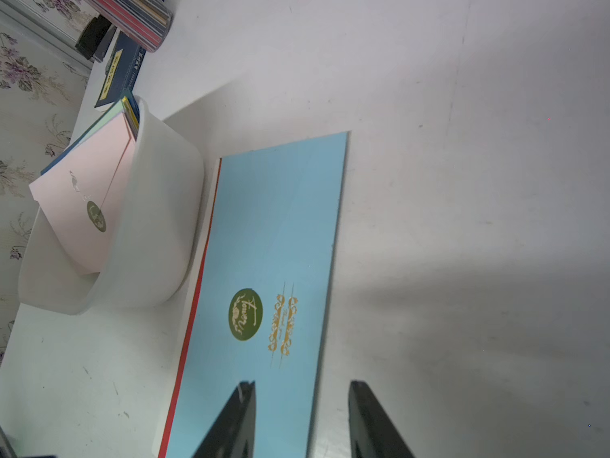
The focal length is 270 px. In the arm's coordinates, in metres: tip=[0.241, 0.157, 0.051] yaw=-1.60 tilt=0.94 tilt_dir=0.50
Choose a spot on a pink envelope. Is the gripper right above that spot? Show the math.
Pink envelope: pixel (79, 191)
Going straight down, the gripper lands at: (353, 379)
Error right in the picture ~ -0.251 m
Error up in the picture ~ 0.141 m
Picture right, in the arm's axes = (cos(yaw), sin(yaw)) = (cos(-1.60), sin(-1.60)) = (-0.029, -1.000)
Picture up, in the arm's axes = (-sin(yaw), cos(yaw)) = (1.000, -0.029)
Move = error right * picture right + error up * picture up = -0.251 * (-0.029, -1.000) + 0.141 * (1.000, -0.029) = (0.148, 0.247) m
Target = tip + move = (0.241, 0.157) + (0.148, 0.247) = (0.389, 0.404) m
Length of the move = sqrt(0.148**2 + 0.247**2) = 0.288 m
Lined up (within 0.02 m)? 0.288 >= 0.02, so no
